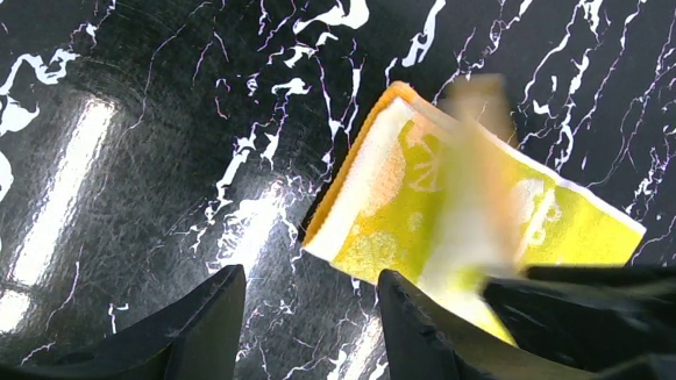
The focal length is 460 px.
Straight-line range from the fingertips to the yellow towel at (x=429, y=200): 18.0 cm.
